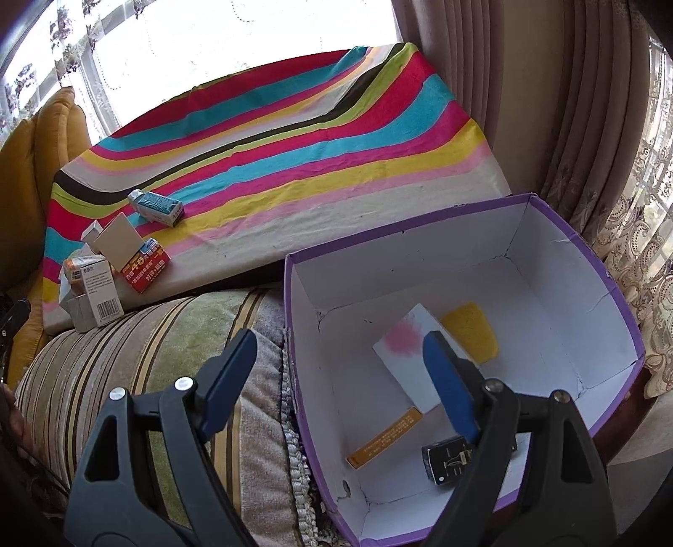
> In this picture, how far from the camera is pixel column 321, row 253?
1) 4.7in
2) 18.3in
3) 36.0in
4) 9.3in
4
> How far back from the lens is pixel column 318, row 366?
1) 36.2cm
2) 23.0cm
2
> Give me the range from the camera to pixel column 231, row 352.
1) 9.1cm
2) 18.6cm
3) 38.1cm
1
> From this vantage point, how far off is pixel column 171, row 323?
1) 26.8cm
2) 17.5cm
2
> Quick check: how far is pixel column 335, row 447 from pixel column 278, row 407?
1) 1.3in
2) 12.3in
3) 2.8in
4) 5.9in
3
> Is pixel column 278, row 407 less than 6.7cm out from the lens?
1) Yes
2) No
2
